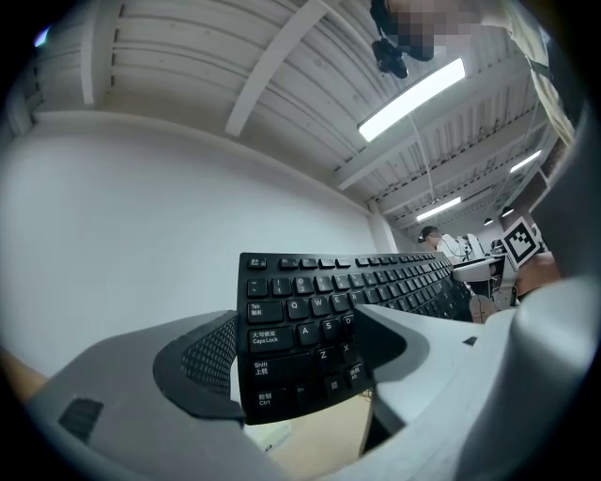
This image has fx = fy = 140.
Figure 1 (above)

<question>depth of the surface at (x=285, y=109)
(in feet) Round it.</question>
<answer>4</answer>
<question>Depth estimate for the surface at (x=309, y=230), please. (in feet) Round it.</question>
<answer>5</answer>
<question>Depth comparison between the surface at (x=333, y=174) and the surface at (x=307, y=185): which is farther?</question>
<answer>surface at (x=333, y=174)</answer>
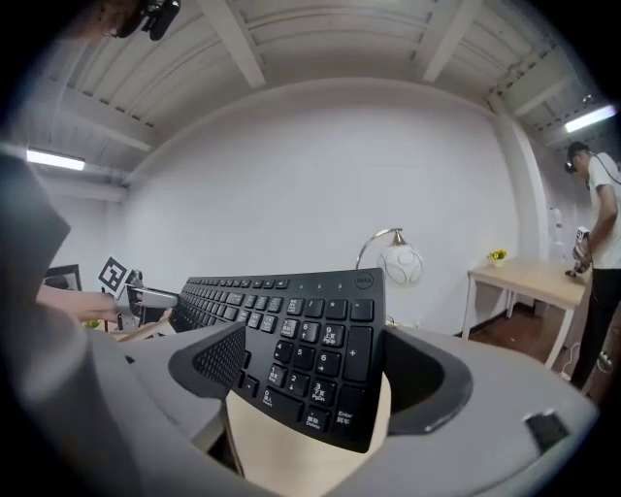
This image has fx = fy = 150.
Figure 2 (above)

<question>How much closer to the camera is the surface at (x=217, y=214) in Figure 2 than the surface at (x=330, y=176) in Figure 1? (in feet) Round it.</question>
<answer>4</answer>
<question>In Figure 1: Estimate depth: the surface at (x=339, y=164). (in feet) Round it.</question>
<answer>7</answer>
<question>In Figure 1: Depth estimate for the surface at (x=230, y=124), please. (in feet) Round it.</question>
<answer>3</answer>
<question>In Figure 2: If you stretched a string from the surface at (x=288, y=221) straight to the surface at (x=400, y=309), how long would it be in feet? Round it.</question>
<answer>3</answer>
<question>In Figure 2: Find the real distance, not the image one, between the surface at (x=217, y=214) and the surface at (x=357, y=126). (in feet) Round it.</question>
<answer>4</answer>
